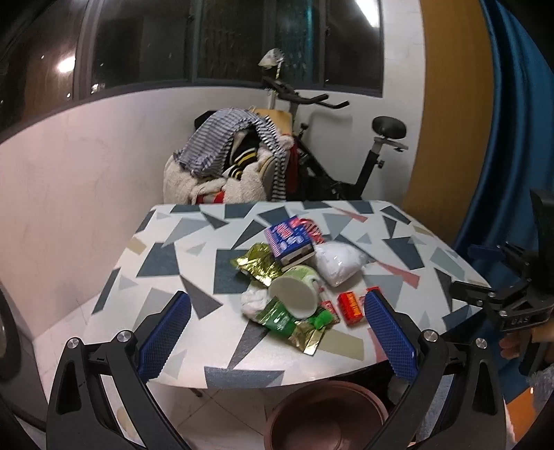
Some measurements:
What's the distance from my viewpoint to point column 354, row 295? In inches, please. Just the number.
13.9
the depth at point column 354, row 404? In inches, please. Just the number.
14.4
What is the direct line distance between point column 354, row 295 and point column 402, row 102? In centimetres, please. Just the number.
130.2
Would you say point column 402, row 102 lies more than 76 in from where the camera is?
No
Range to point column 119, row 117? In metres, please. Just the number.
0.726
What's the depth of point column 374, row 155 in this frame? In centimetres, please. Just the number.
103.8
